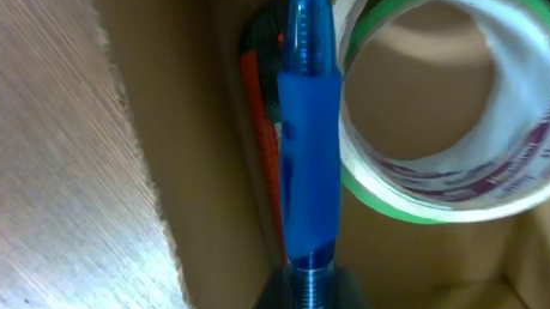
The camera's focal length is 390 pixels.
Input: What is the true 3D distance from the spot at pixel (88, 83) to the green tape roll at (387, 207)? Reply in plain English.
Output: Somewhere around 146 millimeters.
Input: please estimate depth for the spot at pixel (417, 306)
Reply in plain English.
Output: Depth: 214 millimeters.
Input: How far back from the lens is the green tape roll at (387, 207)? Reply in plain English.
Output: The camera is 120 millimeters from the green tape roll at (387, 207).
Input: How far does the camera sit from the spot at pixel (55, 140)? Reply in plain English.
Output: Around 198 millimeters.
Input: Which is nearer to us in this shot, the spot at pixel (466, 117) or the spot at pixel (158, 224)? Reply in plain English.
Output: The spot at pixel (466, 117) is the nearer one.
